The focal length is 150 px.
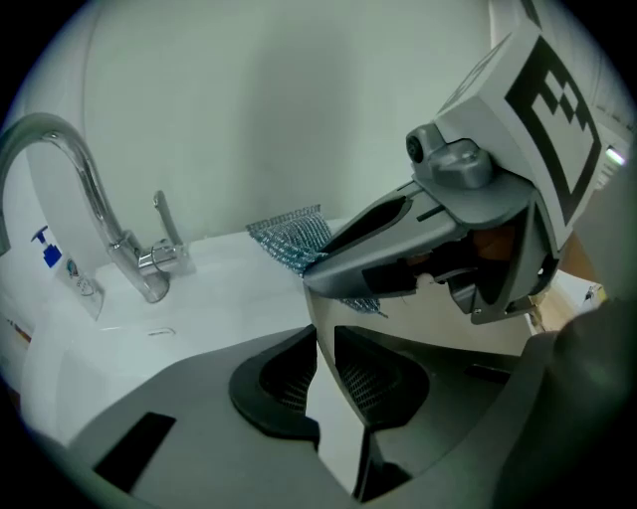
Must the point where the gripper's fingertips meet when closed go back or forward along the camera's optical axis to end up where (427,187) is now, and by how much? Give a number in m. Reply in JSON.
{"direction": "back", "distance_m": 0.024}

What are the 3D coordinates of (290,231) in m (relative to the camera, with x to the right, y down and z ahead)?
(-0.027, -0.020, 0.128)

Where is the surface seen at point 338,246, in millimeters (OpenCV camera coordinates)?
(15, -7, 129)

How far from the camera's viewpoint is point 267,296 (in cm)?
20.4

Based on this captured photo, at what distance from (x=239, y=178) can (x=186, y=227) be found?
16.9 centimetres

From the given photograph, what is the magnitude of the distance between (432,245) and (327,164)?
339 millimetres

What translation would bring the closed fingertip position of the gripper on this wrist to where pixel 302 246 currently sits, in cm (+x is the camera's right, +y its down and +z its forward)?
(-2.4, -6.0, 1.5)

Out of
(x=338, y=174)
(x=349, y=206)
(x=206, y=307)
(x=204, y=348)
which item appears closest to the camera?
(x=204, y=348)

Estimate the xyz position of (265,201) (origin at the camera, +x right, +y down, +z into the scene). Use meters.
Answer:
(-0.130, -0.123, 0.328)

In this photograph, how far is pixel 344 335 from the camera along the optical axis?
6.9cm

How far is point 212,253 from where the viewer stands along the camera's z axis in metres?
0.21

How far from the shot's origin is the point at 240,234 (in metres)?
0.23

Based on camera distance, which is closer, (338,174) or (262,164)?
(262,164)

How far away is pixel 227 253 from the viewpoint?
225mm

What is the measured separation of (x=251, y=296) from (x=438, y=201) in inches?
9.06

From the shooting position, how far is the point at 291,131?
0.26m

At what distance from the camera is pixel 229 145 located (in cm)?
23.0

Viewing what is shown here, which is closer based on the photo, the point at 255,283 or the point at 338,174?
the point at 255,283

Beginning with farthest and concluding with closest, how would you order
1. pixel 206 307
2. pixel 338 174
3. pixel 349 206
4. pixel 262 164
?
1. pixel 349 206
2. pixel 338 174
3. pixel 262 164
4. pixel 206 307

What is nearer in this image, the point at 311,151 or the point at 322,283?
the point at 322,283

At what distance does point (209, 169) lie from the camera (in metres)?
0.24

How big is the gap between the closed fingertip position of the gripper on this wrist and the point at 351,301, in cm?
2.3

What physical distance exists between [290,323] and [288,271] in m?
0.08

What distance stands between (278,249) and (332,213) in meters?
0.32

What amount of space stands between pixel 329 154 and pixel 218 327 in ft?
1.30

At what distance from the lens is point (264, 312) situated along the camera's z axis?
0.19 m

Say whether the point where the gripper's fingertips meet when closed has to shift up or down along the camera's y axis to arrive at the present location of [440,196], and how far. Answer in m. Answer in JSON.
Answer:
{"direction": "up", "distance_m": 0.087}
